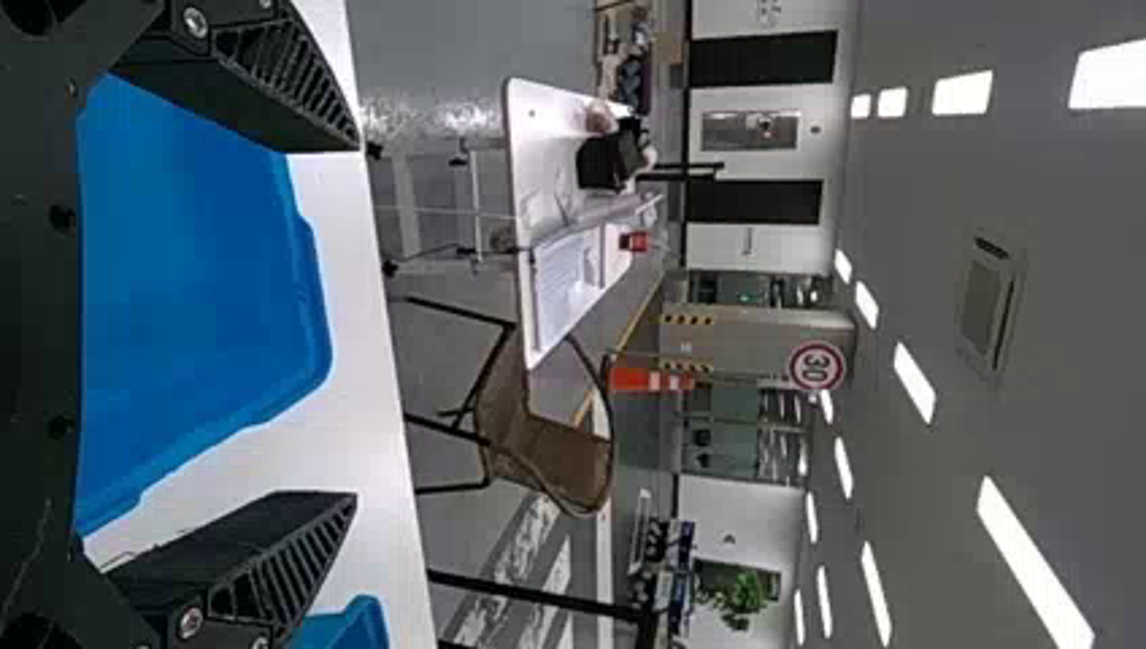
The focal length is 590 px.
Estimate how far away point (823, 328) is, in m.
7.748
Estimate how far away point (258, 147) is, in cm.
38.9
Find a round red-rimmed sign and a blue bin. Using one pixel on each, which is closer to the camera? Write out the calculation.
Round red-rimmed sign: pixel (817, 366), depth: about 482.4 cm
Blue bin: pixel (204, 309), depth: about 41.8 cm
Depths: 41.8 < 482.4
Answer: blue bin
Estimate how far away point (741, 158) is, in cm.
907.3
